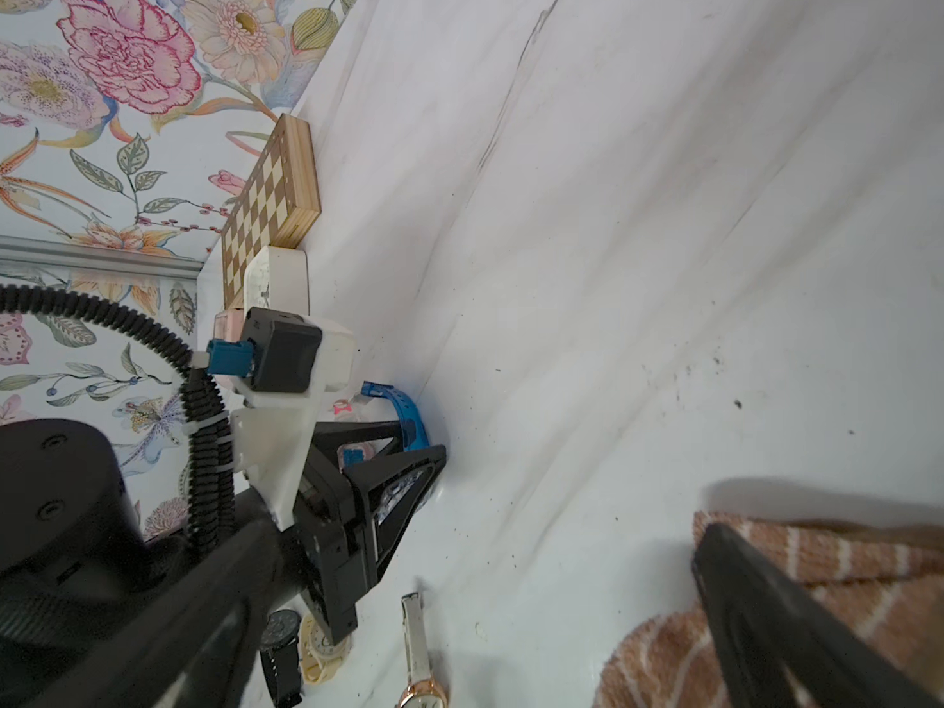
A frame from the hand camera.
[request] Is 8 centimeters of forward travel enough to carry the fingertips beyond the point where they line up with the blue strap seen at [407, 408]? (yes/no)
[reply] No.
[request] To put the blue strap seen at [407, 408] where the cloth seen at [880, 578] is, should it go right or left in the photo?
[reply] Right.
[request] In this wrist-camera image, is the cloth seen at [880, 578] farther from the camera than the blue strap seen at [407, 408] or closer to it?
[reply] Closer.
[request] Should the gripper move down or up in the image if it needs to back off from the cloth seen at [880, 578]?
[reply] Up.
